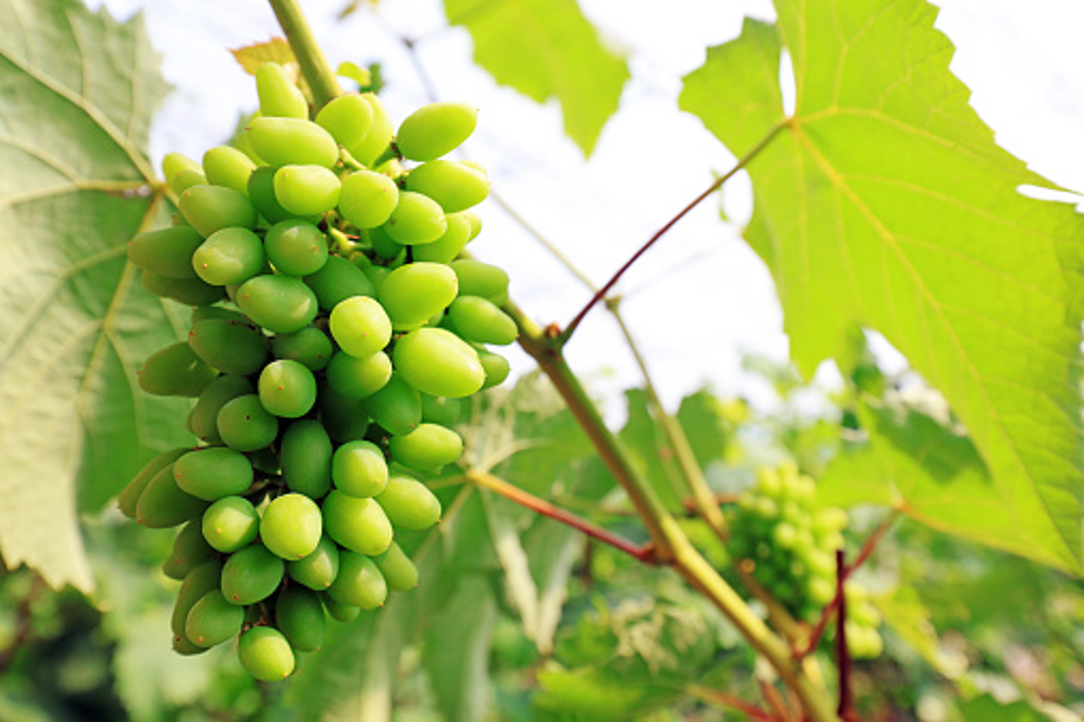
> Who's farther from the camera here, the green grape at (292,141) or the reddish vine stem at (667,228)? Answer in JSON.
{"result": "reddish vine stem"}
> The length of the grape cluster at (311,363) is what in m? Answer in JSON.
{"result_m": 0.124}
